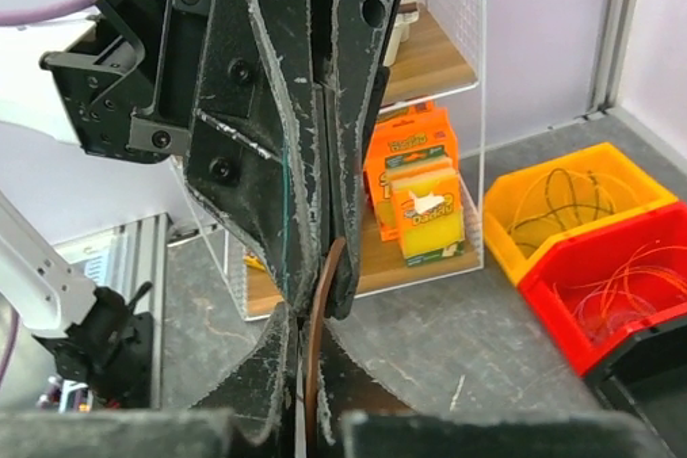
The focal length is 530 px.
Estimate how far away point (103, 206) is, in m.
0.85
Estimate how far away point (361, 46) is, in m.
0.13
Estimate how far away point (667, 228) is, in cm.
55.5
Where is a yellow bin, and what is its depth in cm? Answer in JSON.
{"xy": [550, 202], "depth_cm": 64.9}
